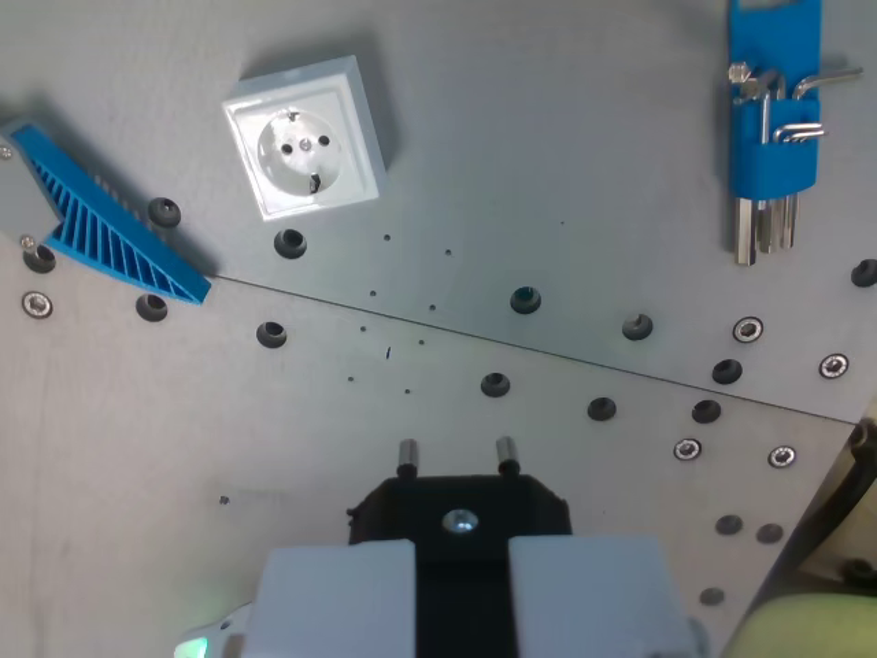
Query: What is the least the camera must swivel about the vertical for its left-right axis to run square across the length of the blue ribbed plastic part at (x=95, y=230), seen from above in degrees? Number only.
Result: 42
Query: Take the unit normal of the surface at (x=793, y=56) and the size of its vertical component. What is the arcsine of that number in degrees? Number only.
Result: 89
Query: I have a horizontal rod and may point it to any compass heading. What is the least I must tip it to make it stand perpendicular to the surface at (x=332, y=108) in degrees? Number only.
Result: 87
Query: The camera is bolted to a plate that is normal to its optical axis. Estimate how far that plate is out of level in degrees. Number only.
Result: 27
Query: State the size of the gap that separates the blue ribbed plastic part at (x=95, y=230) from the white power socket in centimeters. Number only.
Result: 6.6
